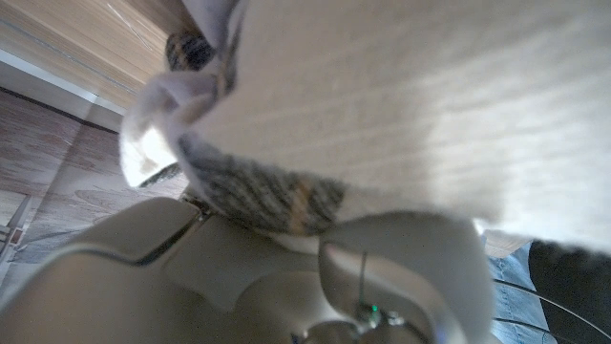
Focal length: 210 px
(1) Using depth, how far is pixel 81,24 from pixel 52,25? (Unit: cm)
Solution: 5.3 centimeters.
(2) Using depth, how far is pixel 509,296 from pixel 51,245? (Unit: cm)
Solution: 156.1 centimeters.
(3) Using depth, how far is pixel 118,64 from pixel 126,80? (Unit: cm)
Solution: 5.0 centimeters.
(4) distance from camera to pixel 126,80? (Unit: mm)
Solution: 276 millimeters.
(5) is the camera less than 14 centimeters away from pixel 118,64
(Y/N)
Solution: N.
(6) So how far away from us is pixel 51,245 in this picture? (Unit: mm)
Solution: 374 millimeters.
